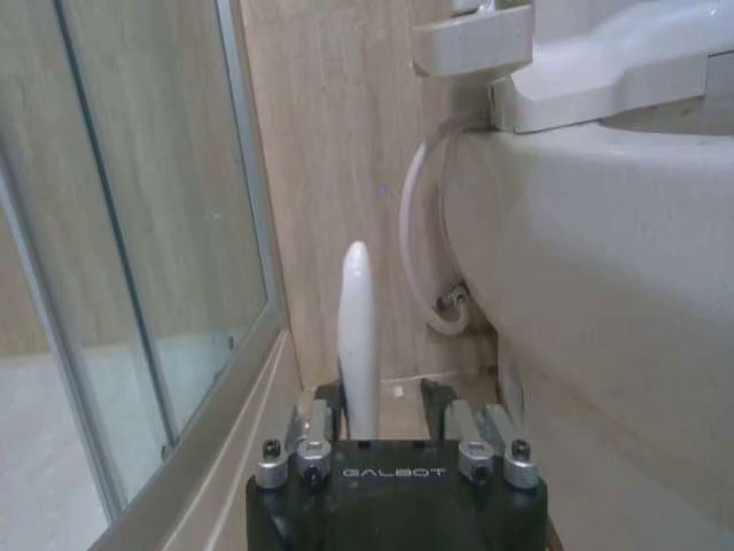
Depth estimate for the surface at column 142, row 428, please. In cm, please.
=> Approx. 38.9 cm
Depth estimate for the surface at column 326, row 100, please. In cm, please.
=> Approx. 68.2 cm
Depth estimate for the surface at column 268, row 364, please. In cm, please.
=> Approx. 68.1 cm
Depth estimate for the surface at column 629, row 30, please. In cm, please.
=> Approx. 34.1 cm
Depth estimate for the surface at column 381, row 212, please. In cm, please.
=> Approx. 70.3 cm
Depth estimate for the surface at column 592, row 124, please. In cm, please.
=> Approx. 31.9 cm
